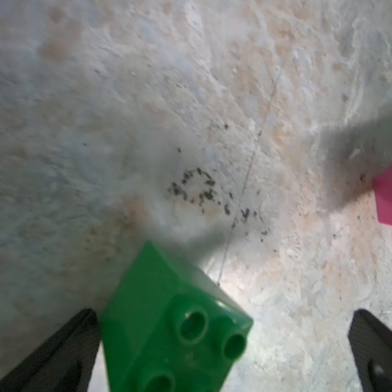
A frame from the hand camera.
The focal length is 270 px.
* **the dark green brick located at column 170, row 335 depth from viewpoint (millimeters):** 75
